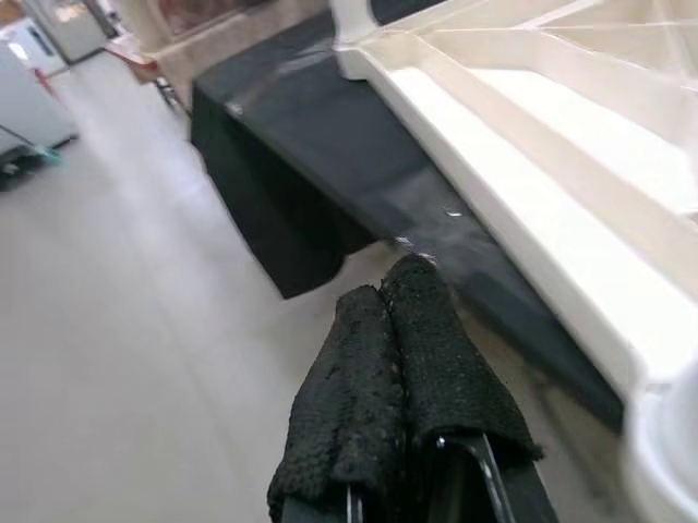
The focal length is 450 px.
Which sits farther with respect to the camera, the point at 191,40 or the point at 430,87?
the point at 191,40

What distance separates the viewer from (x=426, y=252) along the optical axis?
0.842ft

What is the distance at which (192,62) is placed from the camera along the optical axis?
37.38 inches

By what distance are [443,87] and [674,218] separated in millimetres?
217

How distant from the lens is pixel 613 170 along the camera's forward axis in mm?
208

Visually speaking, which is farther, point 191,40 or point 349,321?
point 191,40

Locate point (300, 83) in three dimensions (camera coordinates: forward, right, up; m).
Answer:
(0.530, -0.062, 0.212)

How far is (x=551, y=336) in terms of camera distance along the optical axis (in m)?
0.20

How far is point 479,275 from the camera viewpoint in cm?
23.3

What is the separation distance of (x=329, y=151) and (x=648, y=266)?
0.852ft

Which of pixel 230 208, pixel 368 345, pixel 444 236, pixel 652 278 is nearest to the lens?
pixel 368 345

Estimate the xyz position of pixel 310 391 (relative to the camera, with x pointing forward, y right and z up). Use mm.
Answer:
(64, -6, -19)

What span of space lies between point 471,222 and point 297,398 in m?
0.21

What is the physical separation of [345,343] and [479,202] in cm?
20.5

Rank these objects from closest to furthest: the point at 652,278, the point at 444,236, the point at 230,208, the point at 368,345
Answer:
the point at 368,345 < the point at 652,278 < the point at 444,236 < the point at 230,208

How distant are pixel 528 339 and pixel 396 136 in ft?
0.70

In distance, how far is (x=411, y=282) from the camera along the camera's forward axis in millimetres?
87

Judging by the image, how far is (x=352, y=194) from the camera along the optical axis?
324mm

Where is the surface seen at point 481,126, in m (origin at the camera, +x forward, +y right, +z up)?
(0.296, 0.086, 0.089)

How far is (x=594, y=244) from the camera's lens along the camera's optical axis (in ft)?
0.65

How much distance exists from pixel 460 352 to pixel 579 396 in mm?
143

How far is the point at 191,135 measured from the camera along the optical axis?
78.4 cm

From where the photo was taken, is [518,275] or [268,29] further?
[268,29]
